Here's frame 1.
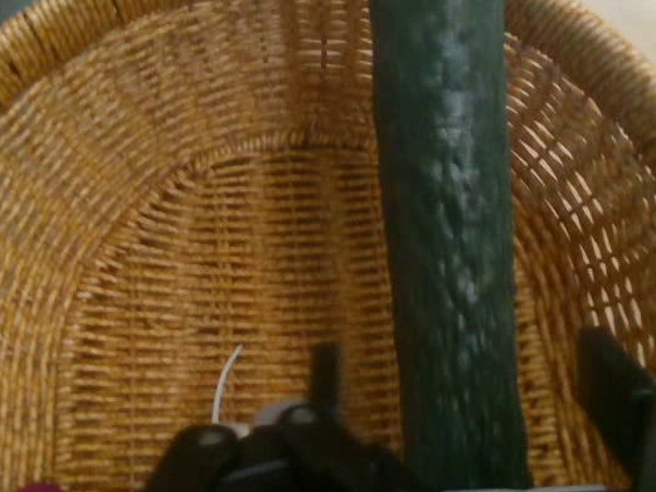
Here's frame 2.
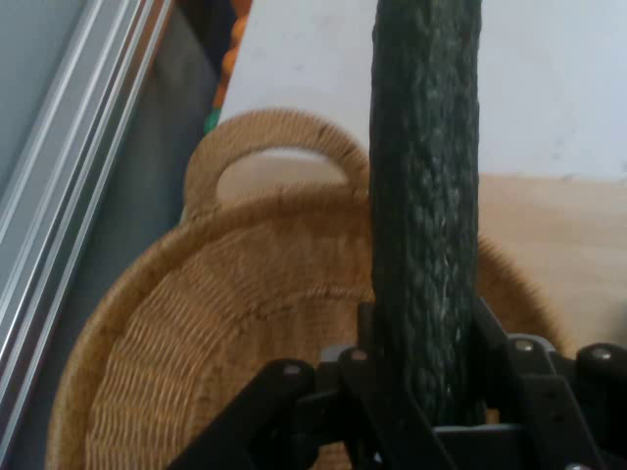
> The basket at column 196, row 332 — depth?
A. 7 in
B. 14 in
B
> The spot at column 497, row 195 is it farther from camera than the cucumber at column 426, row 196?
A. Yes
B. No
A
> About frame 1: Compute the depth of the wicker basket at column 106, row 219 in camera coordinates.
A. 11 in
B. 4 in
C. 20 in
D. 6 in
A
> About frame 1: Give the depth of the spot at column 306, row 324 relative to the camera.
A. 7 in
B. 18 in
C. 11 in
C
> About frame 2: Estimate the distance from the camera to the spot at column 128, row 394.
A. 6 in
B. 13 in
B
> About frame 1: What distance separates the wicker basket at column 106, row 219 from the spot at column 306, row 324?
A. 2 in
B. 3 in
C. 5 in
B
